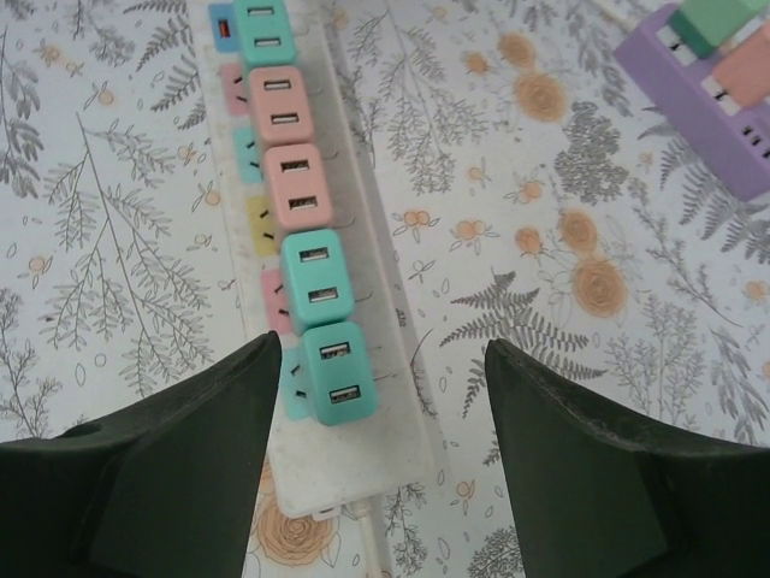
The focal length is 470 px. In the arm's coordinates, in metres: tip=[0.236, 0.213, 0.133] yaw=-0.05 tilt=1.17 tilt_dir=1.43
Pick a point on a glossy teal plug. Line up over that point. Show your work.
Glossy teal plug: at (327, 379)
Going straight down, the gripper lands at: (357, 367)
Error right in the image ≈ -0.012 m
Error up in the image ≈ -0.006 m
Image right, in the arm's axes = (cos(yaw), sin(yaw)) = (cos(-0.05), sin(-0.05)) = (0.999, -0.050)
Image up, in the arm's axes = (-sin(yaw), cos(yaw)) = (0.050, 0.999)
Move = error right * image right + error up * image up = -0.012 * (0.999, -0.050) + (-0.006) * (0.050, 0.999) = (-0.012, -0.005) m
Target = tip + move = (0.236, 0.213) + (-0.012, -0.005) = (0.224, 0.208) m
Length of the move = sqrt((-0.012)^2 + (-0.005)^2) = 0.013 m
Already lined up (within 0.02 m)? 0.013 < 0.02, so yes
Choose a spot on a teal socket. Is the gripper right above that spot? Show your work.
Teal socket: at (314, 267)
Going straight down, the gripper lands at: (357, 367)
Error right in the image ≈ -0.019 m
Error up in the image ≈ 0.042 m
Image right, in the arm's axes = (cos(yaw), sin(yaw)) = (cos(-0.05), sin(-0.05)) = (0.999, -0.050)
Image up, in the arm's axes = (-sin(yaw), cos(yaw)) = (0.050, 0.999)
Move = error right * image right + error up * image up = -0.019 * (0.999, -0.050) + 0.042 * (0.050, 0.999) = (-0.017, 0.043) m
Target = tip + move = (0.236, 0.213) + (-0.017, 0.043) = (0.219, 0.256) m
Length of the move = sqrt((-0.017)^2 + 0.043^2) = 0.046 m
Lined up (within 0.02 m)? 0.046 >= 0.02, so no
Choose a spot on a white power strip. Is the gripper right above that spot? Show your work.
White power strip: at (327, 469)
Going straight down, the gripper lands at: (357, 367)
Error right in the image ≈ -0.006 m
Error up in the image ≈ -0.042 m
Image right, in the arm's axes = (cos(yaw), sin(yaw)) = (cos(-0.05), sin(-0.05)) = (0.999, -0.050)
Image up, in the arm's axes = (-sin(yaw), cos(yaw)) = (0.050, 0.999)
Move = error right * image right + error up * image up = -0.006 * (0.999, -0.050) + (-0.042) * (0.050, 0.999) = (-0.008, -0.042) m
Target = tip + move = (0.236, 0.213) + (-0.008, -0.042) = (0.228, 0.171) m
Length of the move = sqrt((-0.008)^2 + (-0.042)^2) = 0.043 m
Lined up (within 0.02 m)? 0.043 >= 0.02, so no
